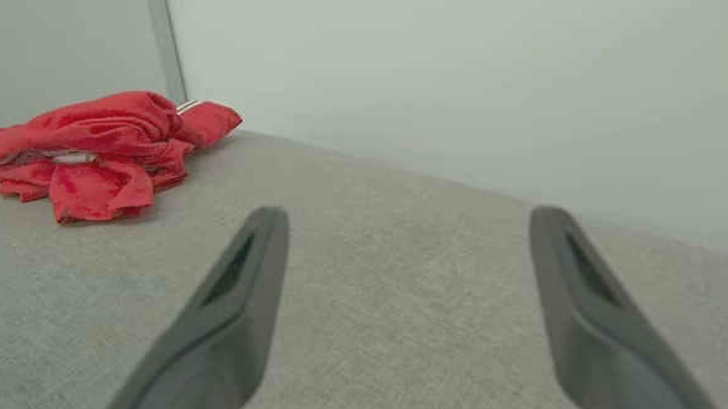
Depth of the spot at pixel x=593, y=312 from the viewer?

8.1 centimeters

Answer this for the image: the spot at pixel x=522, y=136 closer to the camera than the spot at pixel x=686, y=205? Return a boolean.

False

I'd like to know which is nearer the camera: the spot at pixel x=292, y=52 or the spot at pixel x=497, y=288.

The spot at pixel x=497, y=288

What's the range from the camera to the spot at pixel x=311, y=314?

32.8 centimeters

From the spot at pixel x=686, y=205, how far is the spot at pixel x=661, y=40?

15.8 centimeters

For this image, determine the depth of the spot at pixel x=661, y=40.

51.8 centimeters

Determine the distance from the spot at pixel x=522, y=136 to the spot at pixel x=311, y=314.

39.7 centimeters

